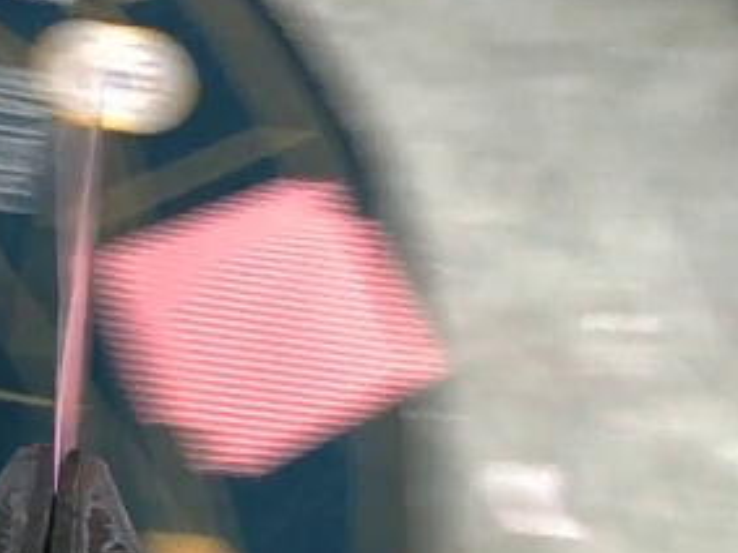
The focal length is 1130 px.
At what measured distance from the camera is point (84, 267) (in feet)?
1.21

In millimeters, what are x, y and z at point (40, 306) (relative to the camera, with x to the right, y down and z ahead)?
(-108, 9, 359)

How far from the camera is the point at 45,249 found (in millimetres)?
365

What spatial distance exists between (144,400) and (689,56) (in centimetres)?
28.6

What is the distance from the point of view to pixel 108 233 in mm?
376

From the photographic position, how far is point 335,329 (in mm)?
405

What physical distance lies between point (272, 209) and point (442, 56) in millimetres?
103

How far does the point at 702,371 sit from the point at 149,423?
0.23m

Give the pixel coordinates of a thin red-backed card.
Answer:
[76,301]

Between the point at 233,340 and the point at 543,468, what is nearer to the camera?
the point at 233,340

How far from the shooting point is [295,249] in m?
0.41

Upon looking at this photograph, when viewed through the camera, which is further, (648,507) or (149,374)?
(648,507)

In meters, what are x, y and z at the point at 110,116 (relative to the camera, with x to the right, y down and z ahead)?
(-0.090, -0.056, 0.385)

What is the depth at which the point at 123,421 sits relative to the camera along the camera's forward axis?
36.3 centimetres

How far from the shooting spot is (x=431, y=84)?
0.46 metres

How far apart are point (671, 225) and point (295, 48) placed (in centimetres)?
17.2

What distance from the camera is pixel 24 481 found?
0.12 metres
